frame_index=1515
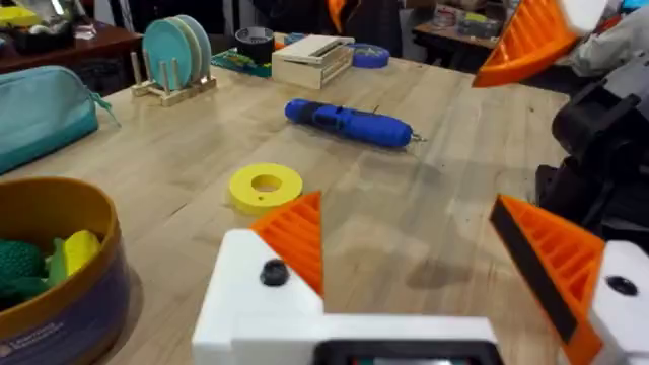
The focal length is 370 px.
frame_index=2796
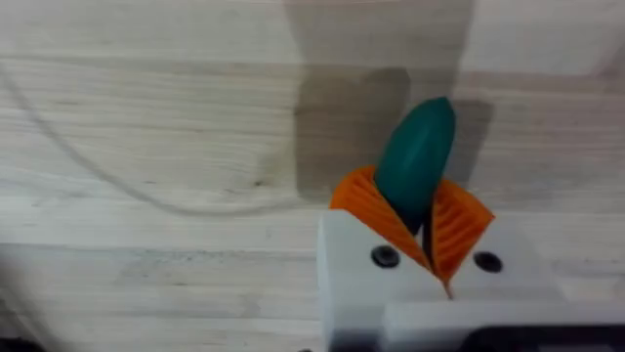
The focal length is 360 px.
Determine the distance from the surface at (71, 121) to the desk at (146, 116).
~1.7 inches
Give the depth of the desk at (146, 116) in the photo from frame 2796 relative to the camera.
~7.5 inches
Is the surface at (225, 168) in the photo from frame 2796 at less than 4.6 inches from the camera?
Nope
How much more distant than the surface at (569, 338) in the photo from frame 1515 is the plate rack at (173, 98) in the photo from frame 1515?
~19.8 inches
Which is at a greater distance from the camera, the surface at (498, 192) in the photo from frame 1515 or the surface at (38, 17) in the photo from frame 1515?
The surface at (38, 17) in the photo from frame 1515
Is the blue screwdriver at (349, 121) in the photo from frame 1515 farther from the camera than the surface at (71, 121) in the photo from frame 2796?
Yep
